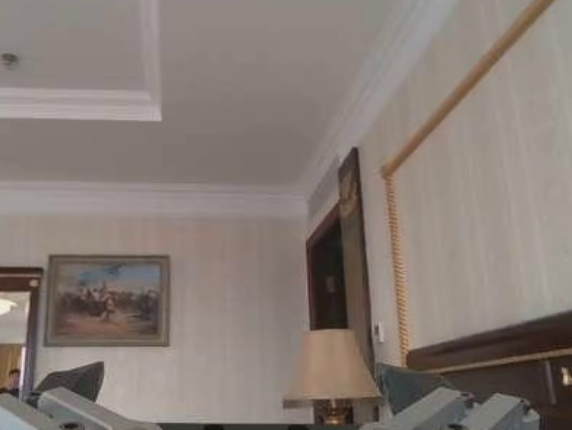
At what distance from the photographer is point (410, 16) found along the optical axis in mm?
2293

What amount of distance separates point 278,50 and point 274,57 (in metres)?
0.052

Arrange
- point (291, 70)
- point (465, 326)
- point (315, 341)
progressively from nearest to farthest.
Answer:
point (465, 326), point (315, 341), point (291, 70)

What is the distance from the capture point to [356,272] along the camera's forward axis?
2820mm

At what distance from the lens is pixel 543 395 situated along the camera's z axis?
4.440ft

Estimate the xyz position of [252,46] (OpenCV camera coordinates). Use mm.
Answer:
(-148, -720, 2484)

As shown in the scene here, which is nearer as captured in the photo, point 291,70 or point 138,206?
point 291,70

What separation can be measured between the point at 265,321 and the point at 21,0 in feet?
7.649

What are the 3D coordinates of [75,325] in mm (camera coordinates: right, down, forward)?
(-1324, 696, 3458)

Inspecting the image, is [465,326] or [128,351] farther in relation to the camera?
[128,351]

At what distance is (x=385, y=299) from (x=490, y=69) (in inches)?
42.40

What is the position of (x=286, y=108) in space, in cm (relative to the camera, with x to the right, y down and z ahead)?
(-0.7, -54.4, 300.5)

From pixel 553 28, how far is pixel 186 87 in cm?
169.2

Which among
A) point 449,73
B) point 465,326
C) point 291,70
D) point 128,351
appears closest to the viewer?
point 465,326

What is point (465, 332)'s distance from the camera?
5.873 ft

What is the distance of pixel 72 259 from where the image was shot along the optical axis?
3.588 meters

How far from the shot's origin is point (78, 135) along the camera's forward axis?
122.49 inches

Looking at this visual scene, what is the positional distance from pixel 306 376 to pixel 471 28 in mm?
1422

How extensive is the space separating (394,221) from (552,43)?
1043 millimetres

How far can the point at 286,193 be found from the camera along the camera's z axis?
3.989m

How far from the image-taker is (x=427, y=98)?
214.9cm

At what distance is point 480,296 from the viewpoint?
172.7 centimetres

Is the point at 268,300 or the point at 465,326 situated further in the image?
the point at 268,300
